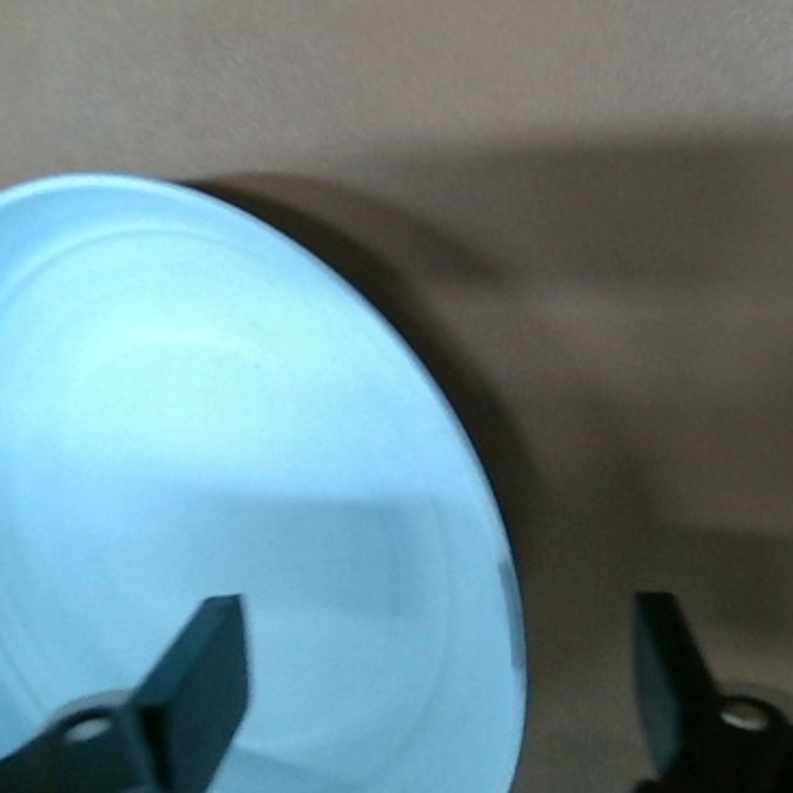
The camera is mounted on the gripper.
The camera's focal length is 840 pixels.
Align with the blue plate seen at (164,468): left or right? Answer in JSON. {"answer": "left"}
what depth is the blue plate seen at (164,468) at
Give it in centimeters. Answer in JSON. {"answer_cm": 22.9}
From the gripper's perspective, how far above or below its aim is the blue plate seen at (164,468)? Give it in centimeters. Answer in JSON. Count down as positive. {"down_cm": -1.1}
